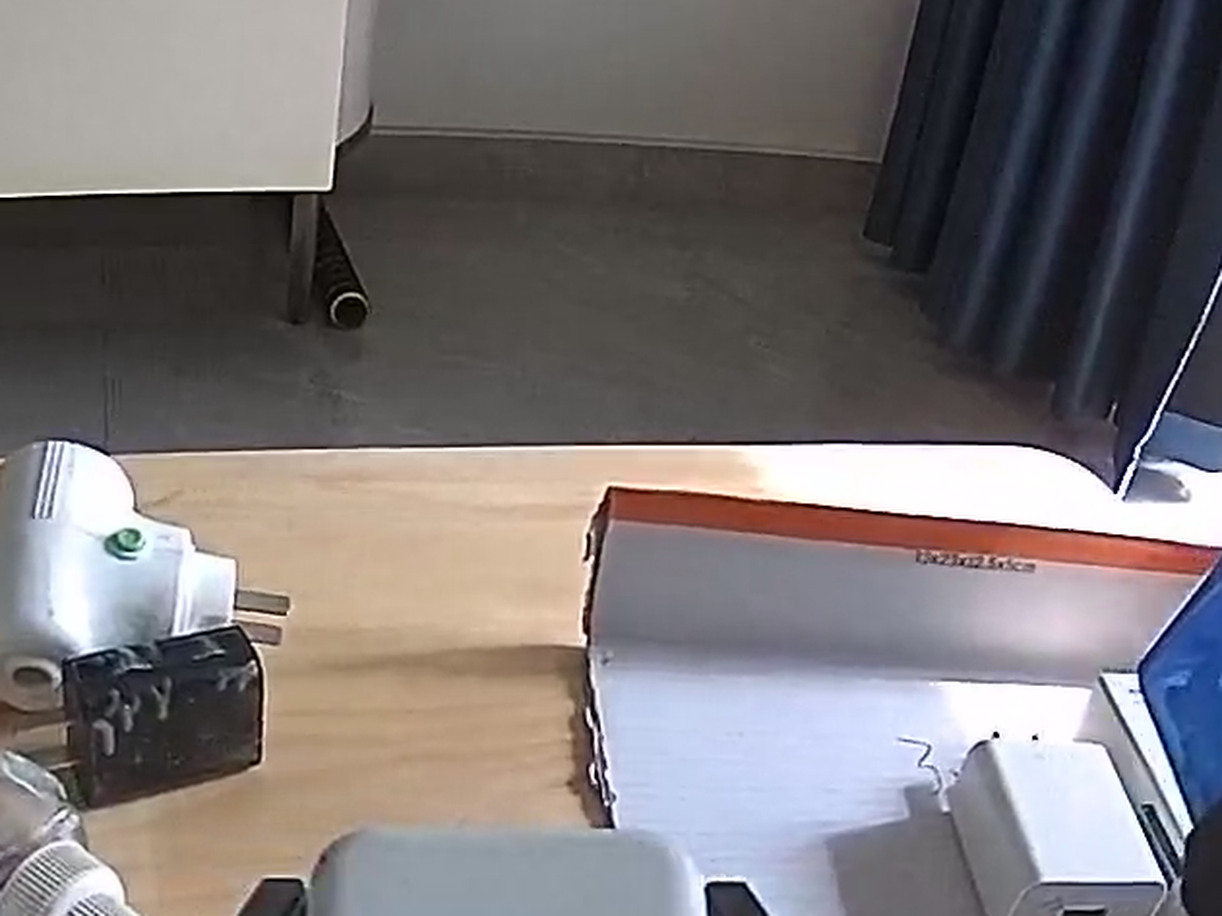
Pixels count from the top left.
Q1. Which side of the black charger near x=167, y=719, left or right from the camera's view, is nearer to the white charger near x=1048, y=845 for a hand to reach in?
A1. right

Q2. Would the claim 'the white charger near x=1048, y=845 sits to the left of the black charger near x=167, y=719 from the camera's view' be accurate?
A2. no

